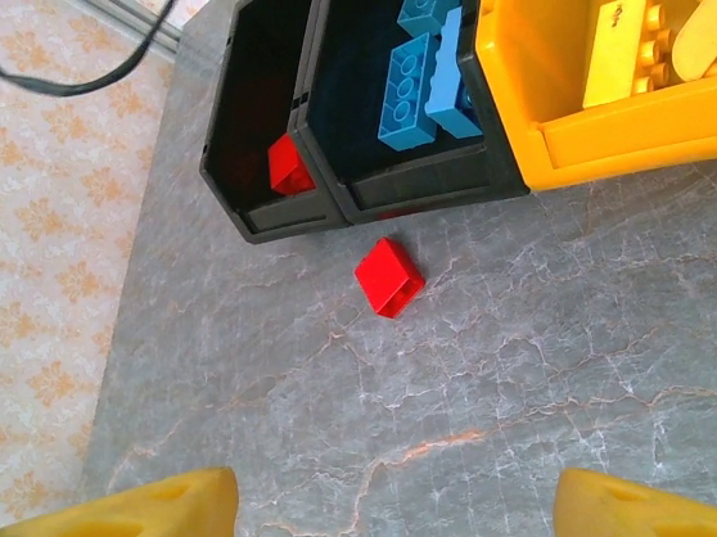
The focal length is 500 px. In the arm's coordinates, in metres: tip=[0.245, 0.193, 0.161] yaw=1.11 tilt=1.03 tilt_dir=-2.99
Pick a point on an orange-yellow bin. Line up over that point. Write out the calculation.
Orange-yellow bin: at (535, 44)
Where the gripper would land: (658, 482)
Offset right in the picture ≈ -0.004 m
Offset up in the picture ≈ 0.176 m
Picture right, in the arm's axes = (cos(yaw), sin(yaw)) = (cos(1.11), sin(1.11)) = (0.445, 0.896)
Picture up, in the arm's axes = (-sin(yaw), cos(yaw)) = (-0.896, 0.445)
Move = offset right · picture right + offset up · picture up = -0.004 · (0.445, 0.896) + 0.176 · (-0.896, 0.445) = (-0.159, 0.075) m
Target = tip + move = (0.245, 0.193) + (-0.159, 0.075) = (0.086, 0.268) m
Length of the move = √((-0.159)² + 0.075²) = 0.176 m
Lined up before the move (within 0.02 m)? 0.176 ≥ 0.02, so no
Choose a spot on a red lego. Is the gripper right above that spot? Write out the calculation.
Red lego: at (388, 276)
Where the gripper would land: (658, 482)
Offset right in the picture ≈ -0.127 m
Offset up in the picture ≈ 0.114 m
Picture right, in the arm's axes = (cos(yaw), sin(yaw)) = (cos(1.11), sin(1.11)) = (0.445, 0.896)
Picture up, in the arm's axes = (-sin(yaw), cos(yaw)) = (-0.896, 0.445)
Move = offset right · picture right + offset up · picture up = -0.127 · (0.445, 0.896) + 0.114 · (-0.896, 0.445) = (-0.159, -0.063) m
Target = tip + move = (0.245, 0.193) + (-0.159, -0.063) = (0.086, 0.130) m
Length of the move = √((-0.159)² + (-0.063)²) = 0.171 m
Lined up (within 0.02 m)? 0.171 ≥ 0.02, so no
